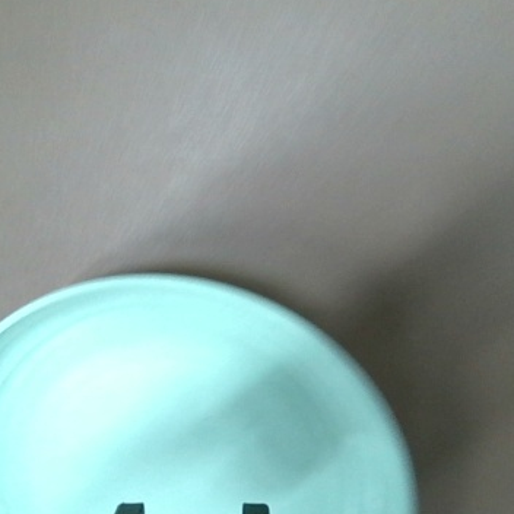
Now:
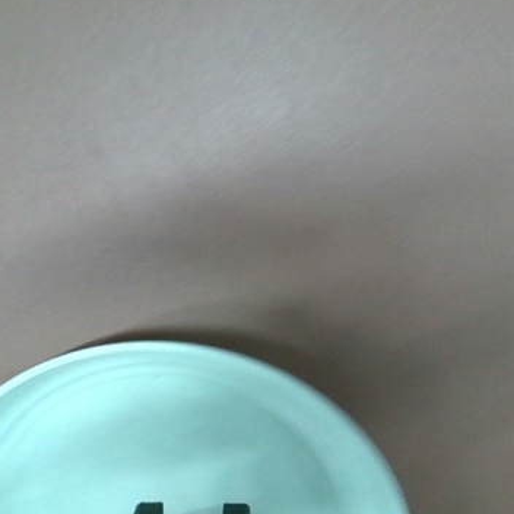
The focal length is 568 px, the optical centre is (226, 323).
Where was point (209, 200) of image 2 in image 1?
[92, 144]
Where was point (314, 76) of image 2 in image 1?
out of view
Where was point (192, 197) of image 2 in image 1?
[75, 147]
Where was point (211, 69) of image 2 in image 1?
[49, 19]
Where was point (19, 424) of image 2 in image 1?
out of view
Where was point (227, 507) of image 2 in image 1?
on the gripper
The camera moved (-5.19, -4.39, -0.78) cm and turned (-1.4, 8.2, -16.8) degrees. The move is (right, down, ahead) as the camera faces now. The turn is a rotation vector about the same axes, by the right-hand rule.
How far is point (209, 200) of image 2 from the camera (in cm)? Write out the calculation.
Same point in image 1: (92, 144)
Lens distortion: small
Corrected for the turn = (92, 144) rotated by (1.4, -8.2, 16.8) degrees = (66, 77)
Parallax in x = 66 - 209 = -143 px
Pixels from centre = 66 - 226 = -160 px
Depth = (focal length * move right - pixels from centre * move ahead) / parallax = (568 * (-5.19) - (-160) * (-0.78)) / (-143) = (-2947.92 - 124.8) / (-143) = -3072.72 / (-143) = 21.5 cm
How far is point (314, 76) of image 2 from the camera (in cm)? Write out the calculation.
Same point in image 1: out of view, so can't triangulate
Estimated depth ~ 20.2 cm
